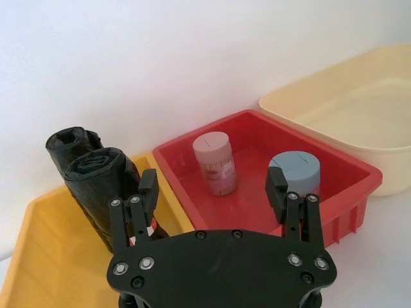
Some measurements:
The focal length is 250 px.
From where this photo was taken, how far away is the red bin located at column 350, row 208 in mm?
234
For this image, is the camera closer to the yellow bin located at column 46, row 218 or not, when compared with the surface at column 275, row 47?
Yes.
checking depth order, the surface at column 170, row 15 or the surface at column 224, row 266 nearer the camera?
surface at column 224, row 266
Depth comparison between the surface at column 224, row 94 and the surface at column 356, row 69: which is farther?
surface at column 356, row 69
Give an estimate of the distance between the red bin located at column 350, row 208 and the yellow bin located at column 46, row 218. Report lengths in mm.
372
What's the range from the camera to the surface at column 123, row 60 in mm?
334
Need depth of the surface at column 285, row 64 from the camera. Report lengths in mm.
472
